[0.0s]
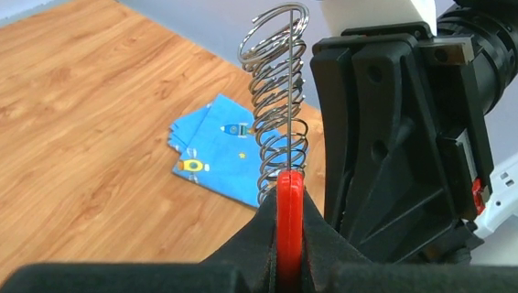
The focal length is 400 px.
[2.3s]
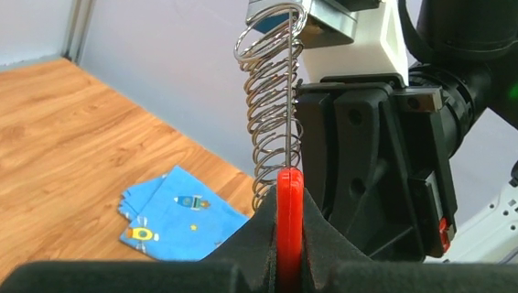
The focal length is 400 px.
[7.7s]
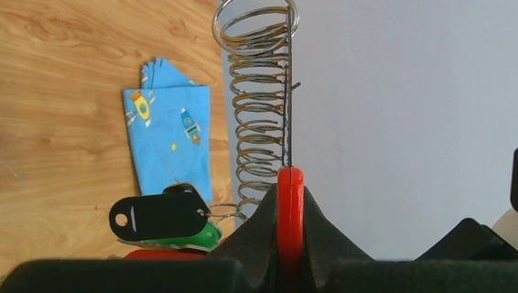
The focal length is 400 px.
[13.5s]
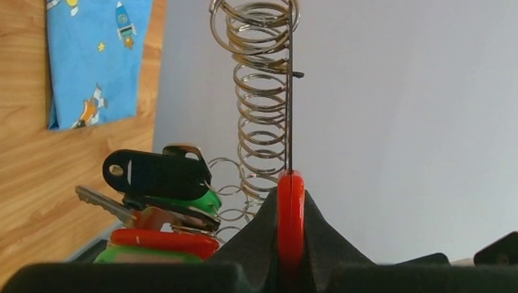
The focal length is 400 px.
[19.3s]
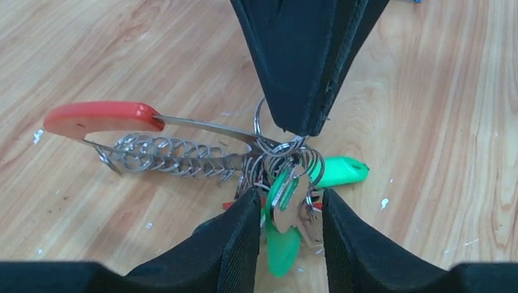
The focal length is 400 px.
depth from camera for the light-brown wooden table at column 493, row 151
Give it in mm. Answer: 230
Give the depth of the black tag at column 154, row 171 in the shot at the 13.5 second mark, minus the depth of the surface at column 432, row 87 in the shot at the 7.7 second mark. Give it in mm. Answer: -491
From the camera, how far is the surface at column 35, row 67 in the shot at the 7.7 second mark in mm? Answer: 362
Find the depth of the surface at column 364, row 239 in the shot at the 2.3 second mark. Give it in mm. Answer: 195
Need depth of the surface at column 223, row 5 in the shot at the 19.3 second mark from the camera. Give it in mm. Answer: 334
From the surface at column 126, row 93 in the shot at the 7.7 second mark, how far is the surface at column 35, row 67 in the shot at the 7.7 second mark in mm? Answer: 114
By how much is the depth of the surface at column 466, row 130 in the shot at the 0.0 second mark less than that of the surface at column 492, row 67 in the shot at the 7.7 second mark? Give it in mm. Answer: 489
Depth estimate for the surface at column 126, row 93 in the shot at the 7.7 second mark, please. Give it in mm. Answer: 467
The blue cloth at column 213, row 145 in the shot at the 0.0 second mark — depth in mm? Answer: 615
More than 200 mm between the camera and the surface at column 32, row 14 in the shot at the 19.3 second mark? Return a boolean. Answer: True
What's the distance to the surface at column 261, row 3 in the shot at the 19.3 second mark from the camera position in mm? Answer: 127
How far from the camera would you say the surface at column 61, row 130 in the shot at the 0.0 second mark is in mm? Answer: 574
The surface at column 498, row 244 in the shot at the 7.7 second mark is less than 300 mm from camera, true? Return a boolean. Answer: True
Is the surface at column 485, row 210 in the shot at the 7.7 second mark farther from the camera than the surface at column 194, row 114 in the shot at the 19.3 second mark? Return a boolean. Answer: True
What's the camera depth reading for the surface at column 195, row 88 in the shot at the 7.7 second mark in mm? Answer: 588
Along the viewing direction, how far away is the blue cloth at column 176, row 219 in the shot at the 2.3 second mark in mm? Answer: 616
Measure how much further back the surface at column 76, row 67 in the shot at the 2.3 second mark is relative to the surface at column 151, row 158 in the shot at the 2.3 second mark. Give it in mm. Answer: 133
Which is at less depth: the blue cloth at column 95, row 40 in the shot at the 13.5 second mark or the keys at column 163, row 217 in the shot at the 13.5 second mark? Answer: keys
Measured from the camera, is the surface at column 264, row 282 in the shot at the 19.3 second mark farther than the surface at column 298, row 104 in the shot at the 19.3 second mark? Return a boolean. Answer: True
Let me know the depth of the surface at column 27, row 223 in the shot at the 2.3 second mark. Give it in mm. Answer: 525
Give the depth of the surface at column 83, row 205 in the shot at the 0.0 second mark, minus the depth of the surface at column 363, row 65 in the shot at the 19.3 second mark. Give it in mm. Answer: 225
